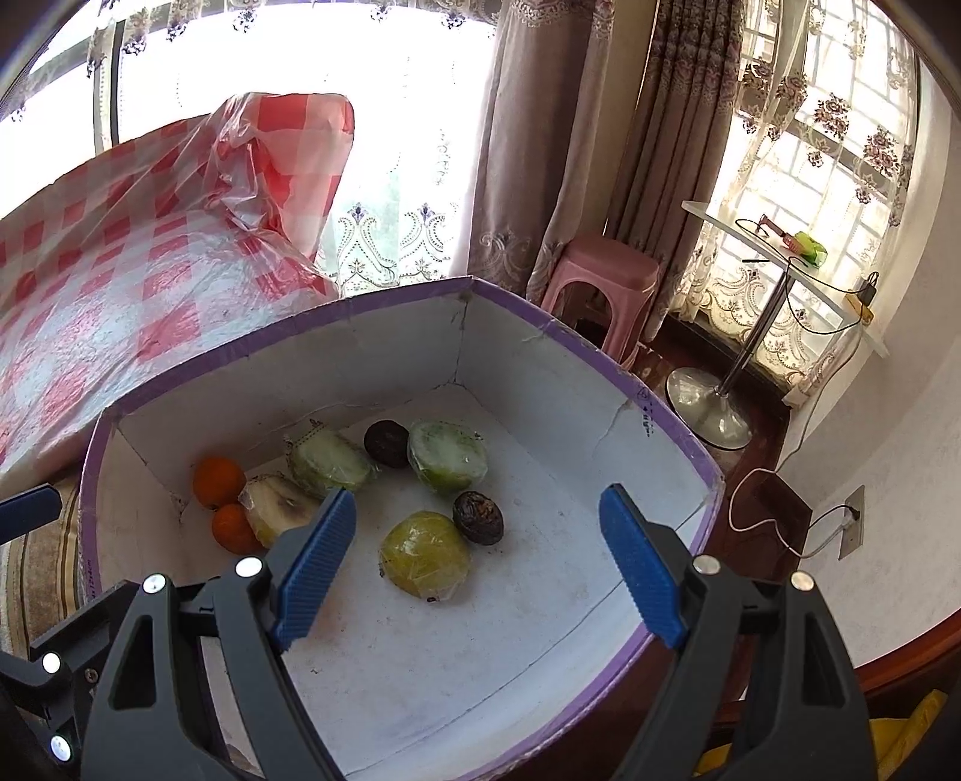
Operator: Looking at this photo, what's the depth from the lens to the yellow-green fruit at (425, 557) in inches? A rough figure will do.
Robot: 8
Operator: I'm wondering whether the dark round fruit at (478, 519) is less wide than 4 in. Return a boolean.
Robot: true
